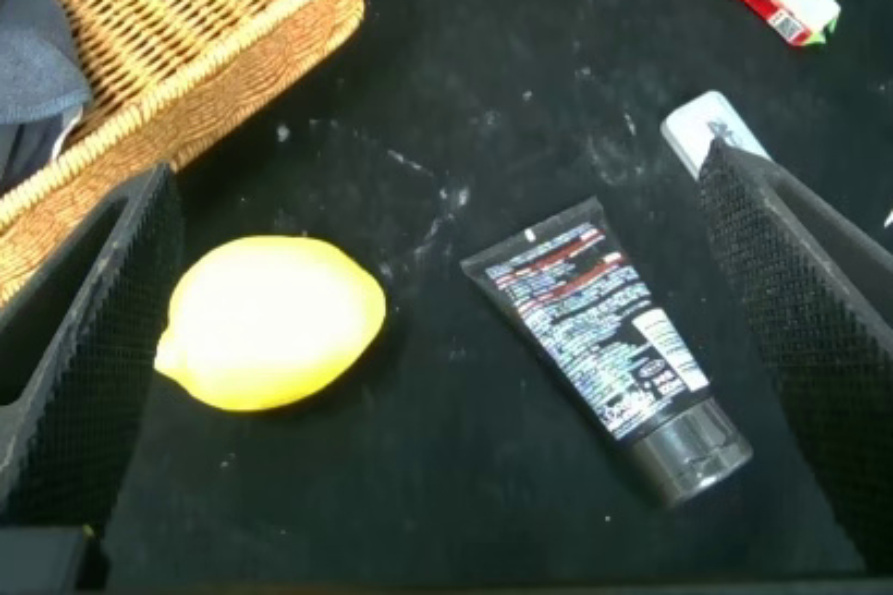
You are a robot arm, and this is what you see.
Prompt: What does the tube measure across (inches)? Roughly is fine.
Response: 2

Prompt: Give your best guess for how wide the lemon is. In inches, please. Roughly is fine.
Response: 3

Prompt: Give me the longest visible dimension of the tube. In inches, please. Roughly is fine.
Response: 5

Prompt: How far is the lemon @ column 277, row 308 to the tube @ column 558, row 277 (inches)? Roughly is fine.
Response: 5

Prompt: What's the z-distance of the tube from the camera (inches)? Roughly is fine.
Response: 12

